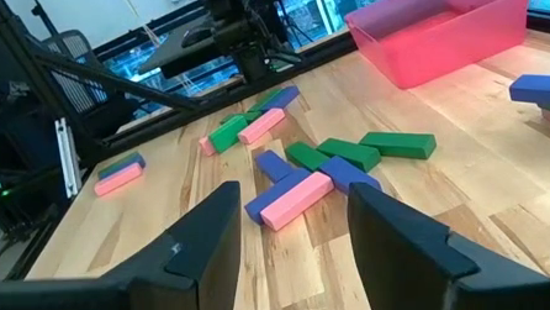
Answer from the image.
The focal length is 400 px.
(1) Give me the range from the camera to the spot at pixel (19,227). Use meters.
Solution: About 2.968m.
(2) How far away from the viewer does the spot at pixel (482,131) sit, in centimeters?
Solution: Depth: 38.9cm.
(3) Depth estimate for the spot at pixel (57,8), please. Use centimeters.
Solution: Its depth is about 292.0cm.
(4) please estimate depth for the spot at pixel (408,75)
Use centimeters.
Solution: Looks like 51.0cm.
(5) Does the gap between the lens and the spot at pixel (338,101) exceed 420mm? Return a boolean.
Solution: True
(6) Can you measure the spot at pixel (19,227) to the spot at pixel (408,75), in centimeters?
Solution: Close to 327.7cm.
